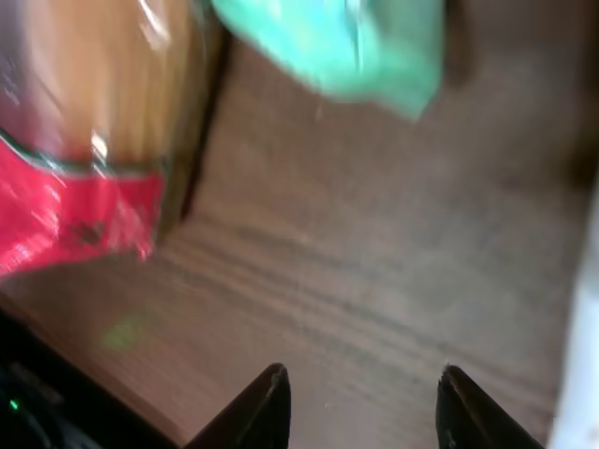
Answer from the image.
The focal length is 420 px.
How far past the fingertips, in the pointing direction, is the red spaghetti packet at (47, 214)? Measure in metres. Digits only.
0.053
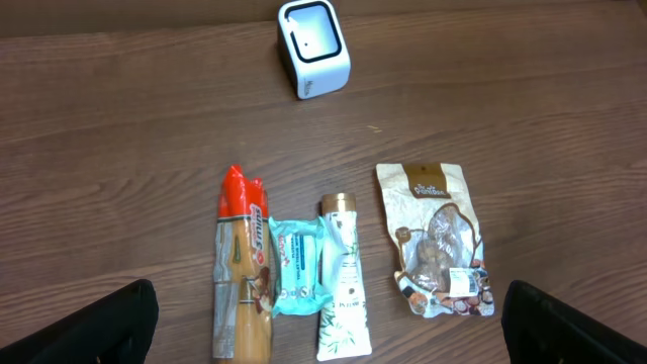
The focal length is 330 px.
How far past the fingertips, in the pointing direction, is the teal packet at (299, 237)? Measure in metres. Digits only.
0.290
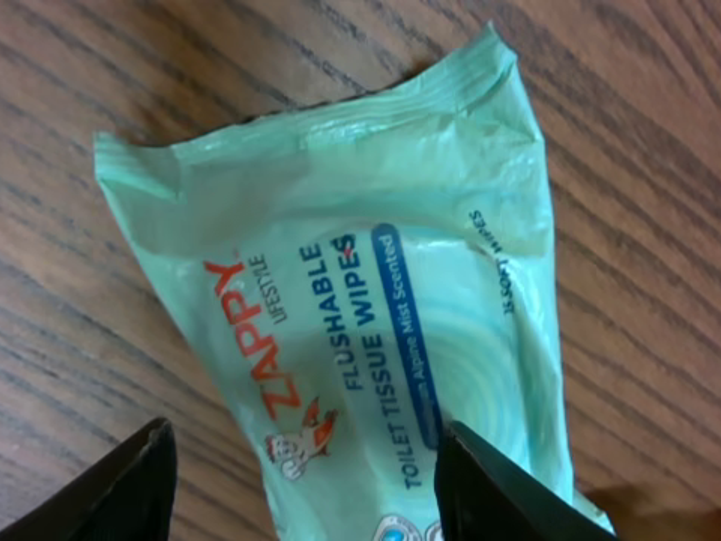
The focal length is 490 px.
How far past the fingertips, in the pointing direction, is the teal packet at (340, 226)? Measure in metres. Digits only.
0.018
